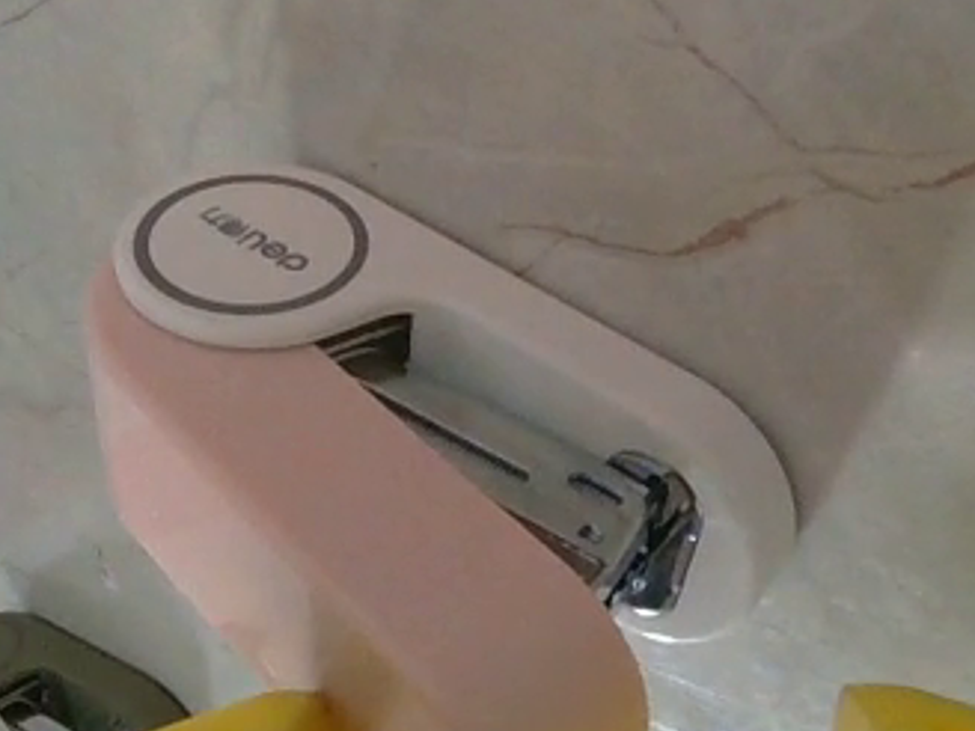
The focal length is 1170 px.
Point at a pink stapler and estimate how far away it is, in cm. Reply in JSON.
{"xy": [408, 476], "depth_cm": 9.1}
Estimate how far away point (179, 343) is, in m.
0.100
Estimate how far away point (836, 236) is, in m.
0.088
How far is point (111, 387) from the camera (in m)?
0.101
